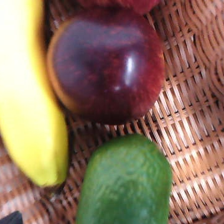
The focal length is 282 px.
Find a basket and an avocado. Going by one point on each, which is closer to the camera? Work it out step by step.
Basket: pixel (217, 124), depth ≈ 18.6 cm
Avocado: pixel (124, 206), depth ≈ 14.1 cm
Compare the depths: 14.1 < 18.6
Answer: avocado
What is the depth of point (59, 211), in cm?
20.4
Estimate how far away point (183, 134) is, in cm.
19.0
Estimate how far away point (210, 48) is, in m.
0.171
